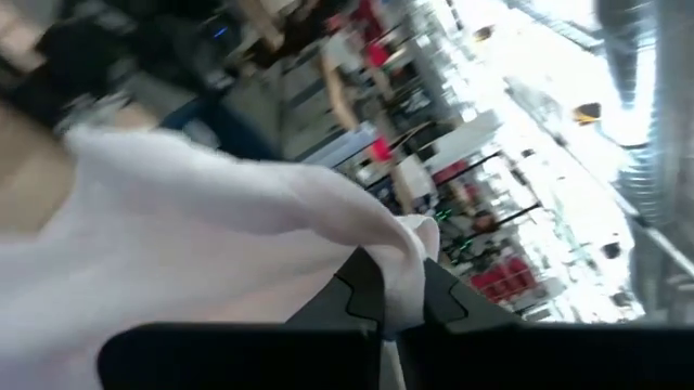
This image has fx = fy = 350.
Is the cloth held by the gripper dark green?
No, the cloth is white with a slightly pinkish tint.
From where this photo was taken, how far away is the point at <243, 62> in cm?
It's about 350.5 cm away.
Depth reading at the spot located at <403, 251> in cm?
About 9.0 cm from the camera.
What depth does the camera see the point at <22, 235> at in cm?
It's about 42.4 cm away.
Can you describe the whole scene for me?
A black gripper at the bottom pinches a pale piece of cloth that stretches off to the left. Behind it is a tilted, blurry view of a large, cluttered indoor space with equipment and red items. Bright light and a shiny metallic duct show along the right side.
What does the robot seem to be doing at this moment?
It seems to be lifting or moving a piece of fabric pinched in its gripper.
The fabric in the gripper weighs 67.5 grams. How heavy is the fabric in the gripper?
67.5 grams
the depth at the point at <248, 124> in cm?
Somewhere near 48.8 cm.
